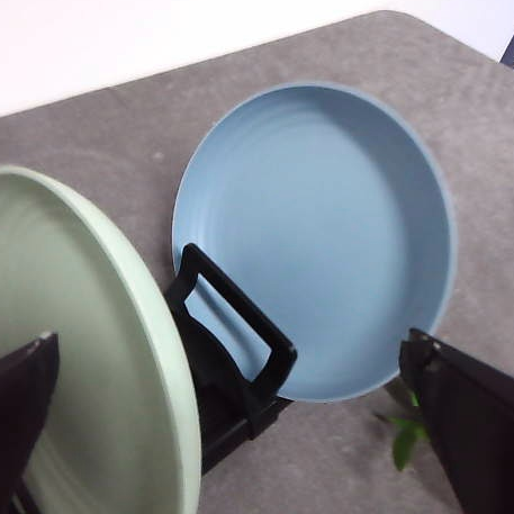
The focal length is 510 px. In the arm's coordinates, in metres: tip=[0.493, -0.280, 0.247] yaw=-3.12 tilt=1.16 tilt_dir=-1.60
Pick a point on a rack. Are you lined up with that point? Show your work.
Rack: at (277, 370)
Where the gripper would land, going straight down: (208, 474)
Gap right in the picture ≈ 0.046 m
Gap up in the picture ≈ 0.097 m
Picture right, in the arm's axes = (cos(yaw), sin(yaw)) = (cos(-3.12), sin(-3.12)) = (-1.000, -0.022)
Picture up, in the arm's axes = (-sin(yaw), cos(yaw)) = (0.022, -1.000)
Move = gap right × picture right + gap up × picture up = 0.046 × (-1.000, -0.022) + 0.097 × (0.022, -1.000) = (-0.044, -0.098) m
Target = tip + move = (0.493, -0.280) + (-0.044, -0.098) = (0.449, -0.378) m
Length of the move = √((-0.044)² + (-0.098)²) = 0.107 m
Lined up (within 0.02 m)? 0.107 ≥ 0.02, so no
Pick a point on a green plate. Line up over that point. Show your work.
Green plate: at (57, 313)
Where the gripper would land, going straight down: (208, 474)
Gap right in the picture ≈ -0.073 m
Gap up in the picture ≈ 0.077 m
Picture right, in the arm's axes = (cos(yaw), sin(yaw)) = (cos(-3.12), sin(-3.12)) = (-1.000, -0.022)
Picture up, in the arm's axes = (-sin(yaw), cos(yaw)) = (0.022, -1.000)
Move = gap right × picture right + gap up × picture up = -0.073 × (-1.000, -0.022) + 0.077 × (0.022, -1.000) = (0.075, -0.075) m
Target = tip + move = (0.493, -0.280) + (0.075, -0.075) = (0.568, -0.355) m
Length of the move = √(0.075² + (-0.075)²) = 0.106 m
Lined up before the move (within 0.02 m)? 0.106 ≥ 0.02, so no
